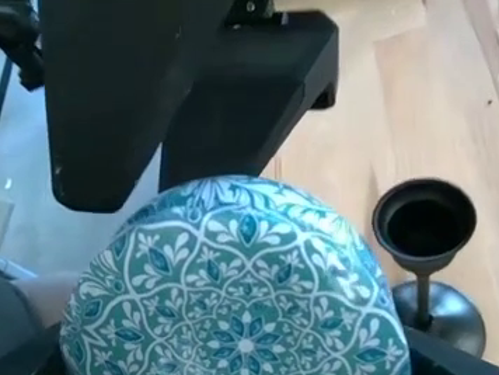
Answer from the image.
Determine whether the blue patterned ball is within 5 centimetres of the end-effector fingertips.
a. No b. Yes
b.
